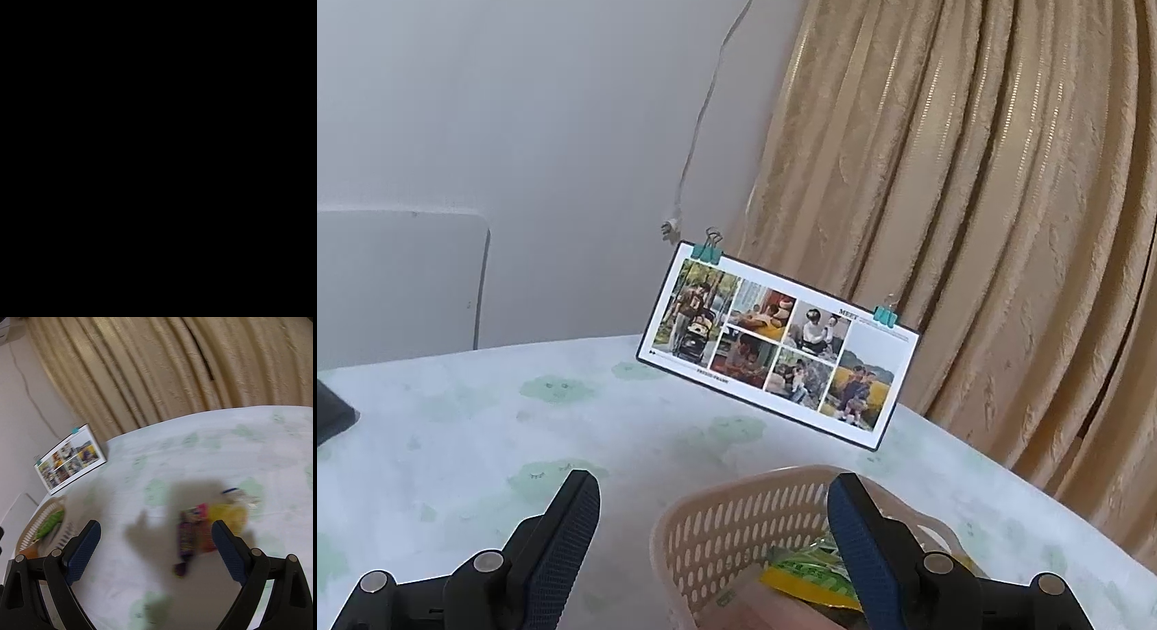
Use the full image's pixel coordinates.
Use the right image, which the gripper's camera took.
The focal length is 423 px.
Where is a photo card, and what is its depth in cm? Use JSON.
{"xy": [778, 345], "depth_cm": 45.2}
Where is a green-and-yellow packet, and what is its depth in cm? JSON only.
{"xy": [810, 577], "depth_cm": 16.7}
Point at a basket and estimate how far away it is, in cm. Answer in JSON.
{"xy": [710, 540], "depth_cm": 19.2}
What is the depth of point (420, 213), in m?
0.585
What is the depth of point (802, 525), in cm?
23.7
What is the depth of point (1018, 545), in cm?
33.8
